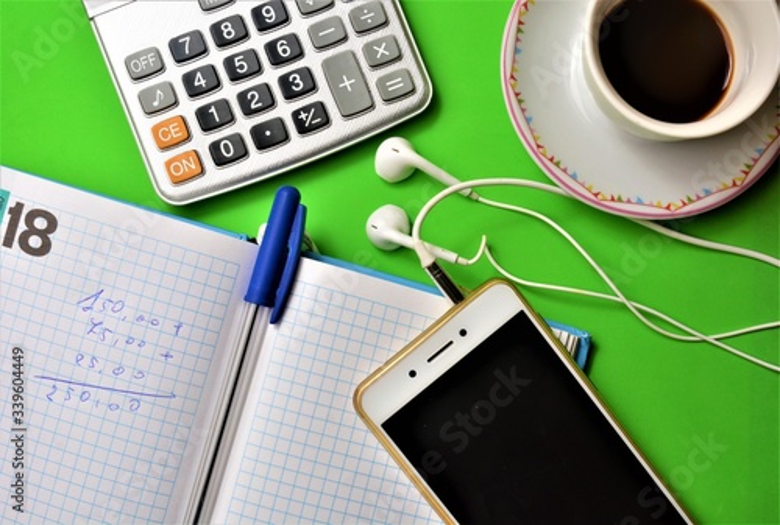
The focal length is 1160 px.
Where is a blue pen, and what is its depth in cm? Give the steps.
Position in the image: (265, 303)
Opposite edges: (206, 511), (294, 190)
Size in pixels = √((294 - 206)² + (511 - 190)²) = 333 px
Physical size ≈ 12.9 cm
Depth = focal length · physical size / size in pixels = 1160 · 12.9 / 333 = 44.9 cm
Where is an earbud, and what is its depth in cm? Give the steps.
Position in the image: (407, 162)
Opposite edges: (376, 151), (478, 195)
Size in pixels = √((478 - 376)² + (195 - 151)²) = 111 px
Physical size ≈ 4.4 cm
Depth = focal length · physical size / size in pixels = 1160 · 4.4 / 111 = 46.0 cm
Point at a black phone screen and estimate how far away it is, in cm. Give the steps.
Position in the image: (523, 440)
Opposite edges: (417, 396), (685, 521)
Size in pixels = √((685 - 417)² + (521 - 396)²) = 296 px
Physical size ≈ 11.4 cm
Depth = focal length · physical size / size in pixels = 1160 · 11.4 / 296 = 44.7 cm
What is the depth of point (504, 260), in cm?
47.6
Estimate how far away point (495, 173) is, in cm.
47.8
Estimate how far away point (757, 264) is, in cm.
47.7
